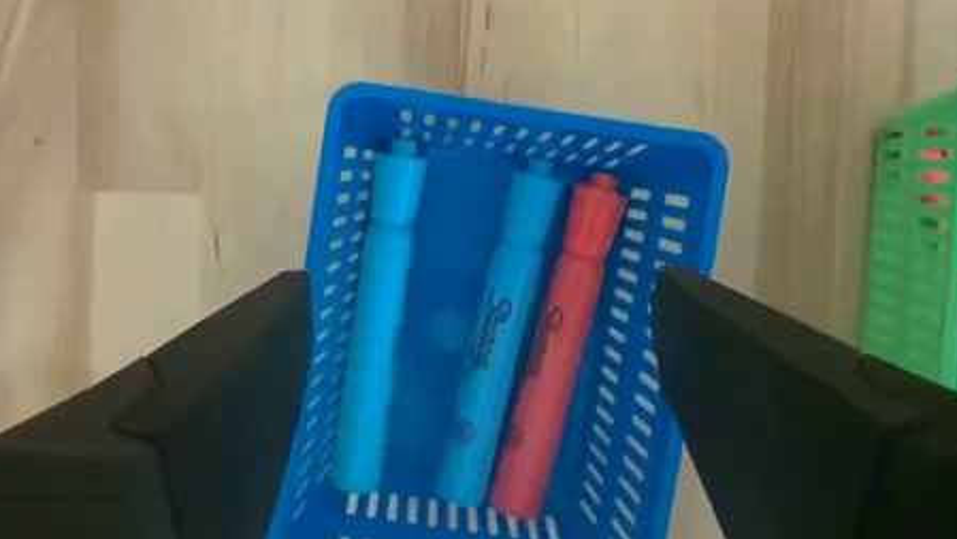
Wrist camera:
Find the distance between the blue basket at x=680, y=175 and the camera. Give it in cm. Digits only.
20.7
distance left right from fingers to the blue basket at x=680, y=175 in cm? Digits only. Use signs: + is left.
-6.8
